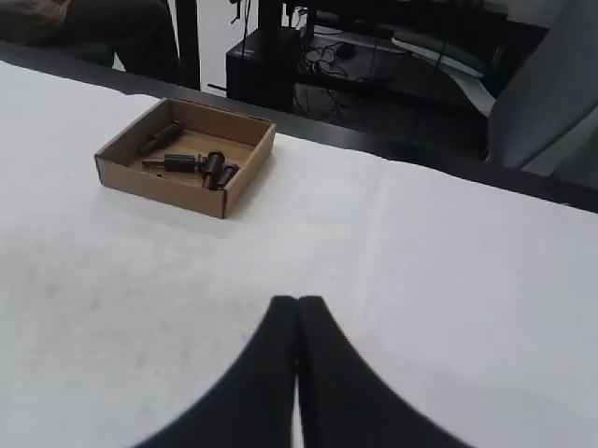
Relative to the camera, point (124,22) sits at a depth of 156.3 centimetres.
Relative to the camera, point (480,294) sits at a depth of 45.7 centimetres.
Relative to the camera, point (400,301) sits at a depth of 43.8 centimetres.
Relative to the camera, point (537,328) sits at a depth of 43.1 centimetres.
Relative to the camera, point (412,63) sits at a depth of 256.7 centimetres.
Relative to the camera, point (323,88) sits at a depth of 230.4 centimetres.
